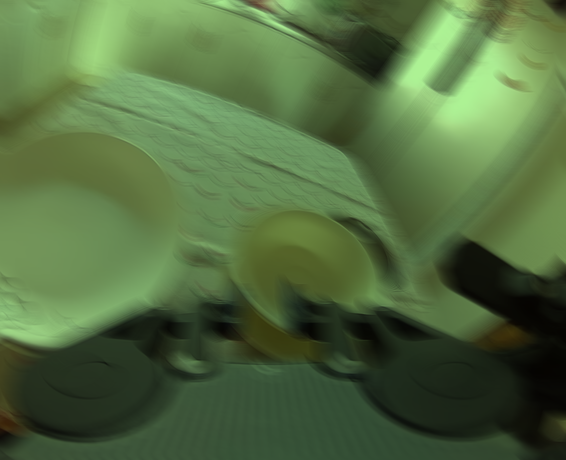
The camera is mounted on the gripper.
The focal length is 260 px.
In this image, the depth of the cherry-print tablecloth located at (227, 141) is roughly 33.2 cm.
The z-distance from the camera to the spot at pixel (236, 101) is 138.0 cm.
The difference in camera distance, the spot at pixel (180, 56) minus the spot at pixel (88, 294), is 102.8 cm.
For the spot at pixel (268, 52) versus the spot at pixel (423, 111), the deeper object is the spot at pixel (268, 52).
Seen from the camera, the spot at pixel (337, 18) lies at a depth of 133.5 cm.
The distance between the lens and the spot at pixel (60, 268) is 12.0 cm.
